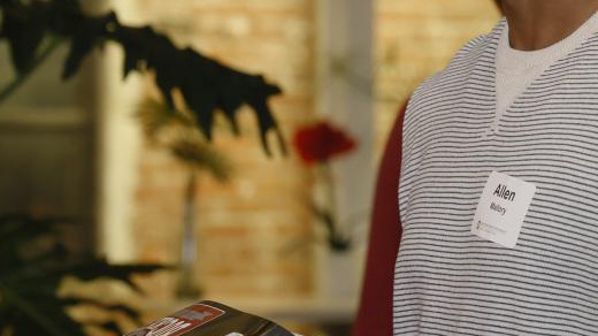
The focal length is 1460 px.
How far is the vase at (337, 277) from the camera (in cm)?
551.2
